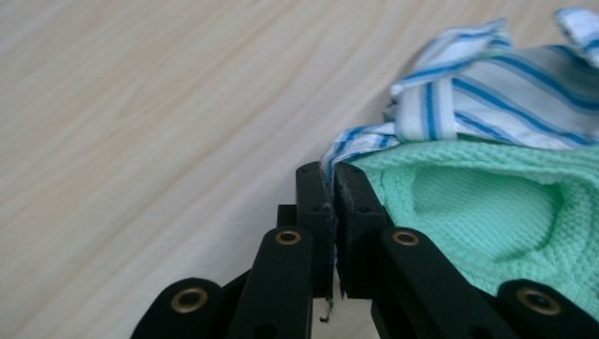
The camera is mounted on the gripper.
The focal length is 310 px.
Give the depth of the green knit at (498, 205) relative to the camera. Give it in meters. about 0.114 meters
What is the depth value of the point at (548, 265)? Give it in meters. about 0.102 meters
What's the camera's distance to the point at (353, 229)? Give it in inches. about 3.0 inches
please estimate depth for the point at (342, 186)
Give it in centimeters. about 9.1 centimeters
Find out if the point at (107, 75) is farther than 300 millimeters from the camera nope
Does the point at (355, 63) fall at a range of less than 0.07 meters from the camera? nope
